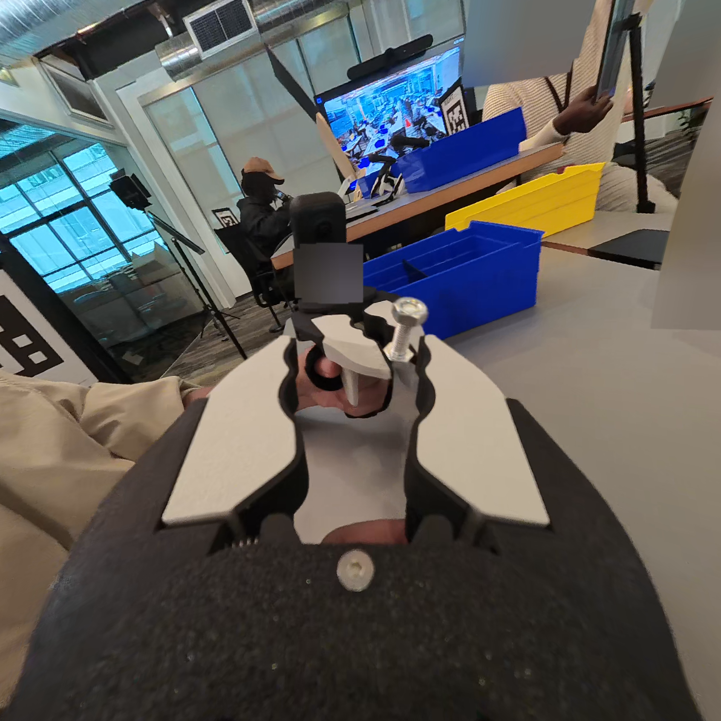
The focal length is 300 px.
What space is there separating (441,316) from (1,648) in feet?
1.782

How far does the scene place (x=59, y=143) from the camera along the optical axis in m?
3.533

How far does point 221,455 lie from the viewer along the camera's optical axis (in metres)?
0.073

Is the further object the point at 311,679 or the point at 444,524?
the point at 444,524

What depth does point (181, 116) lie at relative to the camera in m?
4.097

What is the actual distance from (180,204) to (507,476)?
572.5 centimetres

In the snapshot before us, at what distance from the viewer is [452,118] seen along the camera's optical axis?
1560 mm

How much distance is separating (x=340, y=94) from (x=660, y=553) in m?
4.170

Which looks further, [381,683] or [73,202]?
[73,202]

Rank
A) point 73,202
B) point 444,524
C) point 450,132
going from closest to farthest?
point 444,524 < point 450,132 < point 73,202

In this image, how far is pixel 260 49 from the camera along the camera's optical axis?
3.819 meters

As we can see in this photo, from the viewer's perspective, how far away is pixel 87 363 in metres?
0.660

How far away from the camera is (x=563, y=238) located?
2.013ft

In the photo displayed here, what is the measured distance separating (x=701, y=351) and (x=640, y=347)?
0.041 meters

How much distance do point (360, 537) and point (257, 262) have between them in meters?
2.378

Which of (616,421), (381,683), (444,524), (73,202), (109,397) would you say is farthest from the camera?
(73,202)

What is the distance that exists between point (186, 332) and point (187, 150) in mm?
2572

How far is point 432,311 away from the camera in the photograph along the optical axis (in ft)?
1.365

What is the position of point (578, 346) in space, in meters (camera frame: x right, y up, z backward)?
(0.242, 0.015, -0.338)

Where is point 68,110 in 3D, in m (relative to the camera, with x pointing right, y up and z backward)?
(-3.017, 2.573, -3.122)

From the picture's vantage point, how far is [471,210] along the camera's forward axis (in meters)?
0.687

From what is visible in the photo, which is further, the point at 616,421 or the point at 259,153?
the point at 259,153

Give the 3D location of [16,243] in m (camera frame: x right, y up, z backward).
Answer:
(-4.467, 1.517, -3.926)
